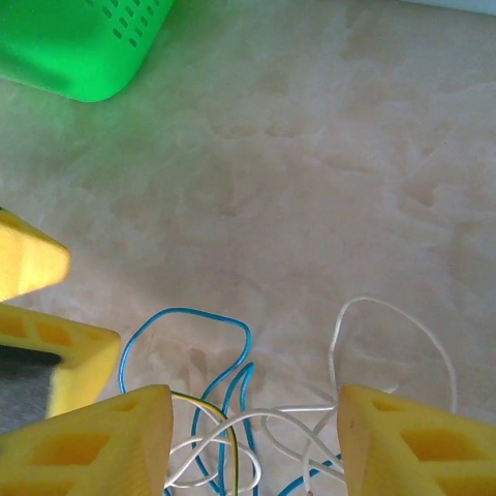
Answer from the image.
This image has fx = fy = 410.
The green basket at column 74, row 49 - up or down from the tool axis in the wrist image?
up

How much more must the gripper move forward for its fingers to be level with the green basket at column 74, row 49?
17.2 cm

is the green basket at column 74, row 49 more right than the gripper fingers
(Y/N)
N

